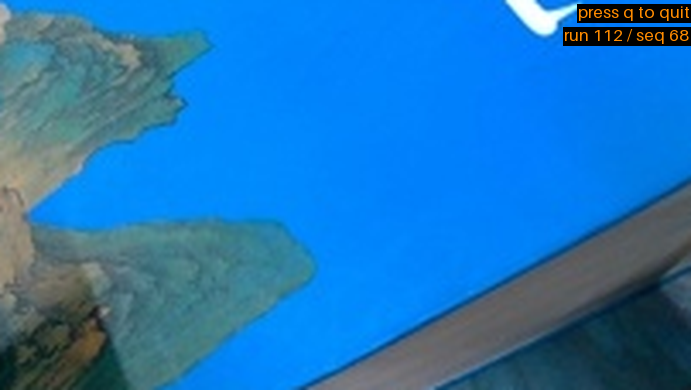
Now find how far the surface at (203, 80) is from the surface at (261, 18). roughly 1.2 centimeters
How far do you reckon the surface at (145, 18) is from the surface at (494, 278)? roughly 6.5 centimeters
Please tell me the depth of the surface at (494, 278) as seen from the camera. roughly 8.2 centimeters
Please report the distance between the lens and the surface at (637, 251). roughly 8.9 centimeters
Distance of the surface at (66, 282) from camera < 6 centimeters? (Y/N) N
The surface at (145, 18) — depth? roughly 11.0 centimeters
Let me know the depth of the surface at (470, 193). roughly 8.6 centimeters
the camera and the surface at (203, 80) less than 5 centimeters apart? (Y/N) N
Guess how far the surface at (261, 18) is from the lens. roughly 10.5 centimeters
